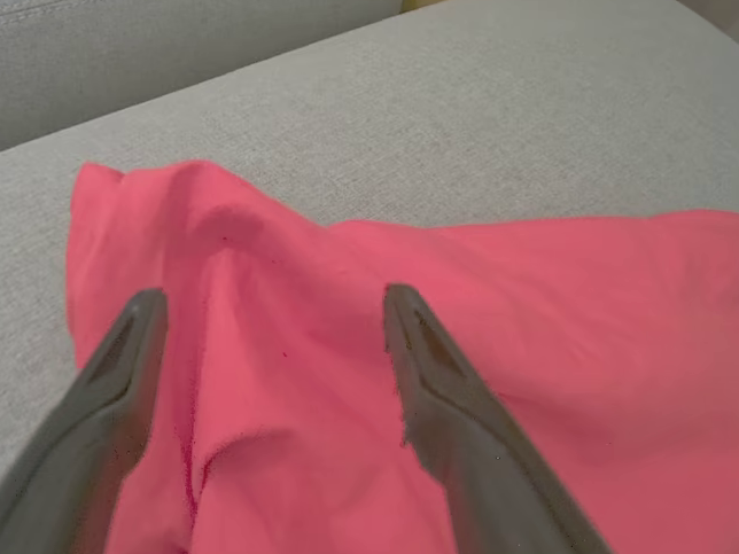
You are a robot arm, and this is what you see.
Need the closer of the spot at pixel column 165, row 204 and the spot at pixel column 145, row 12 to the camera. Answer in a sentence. The spot at pixel column 165, row 204 is in front.
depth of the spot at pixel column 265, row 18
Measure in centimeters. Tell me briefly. Around 48.9 cm.
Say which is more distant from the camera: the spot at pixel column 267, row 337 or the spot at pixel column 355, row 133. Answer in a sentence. The more distant is the spot at pixel column 355, row 133.
